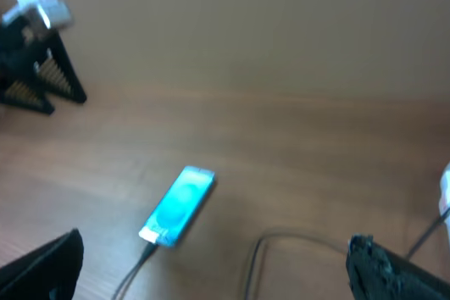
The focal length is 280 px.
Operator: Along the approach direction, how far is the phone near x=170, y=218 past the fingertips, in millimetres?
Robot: Looks like 283 mm.
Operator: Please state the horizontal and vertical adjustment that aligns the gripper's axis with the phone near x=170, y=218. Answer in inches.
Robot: The alignment correction needed for the phone near x=170, y=218 in the tool frame is 3.0 in to the left and 8.6 in down.
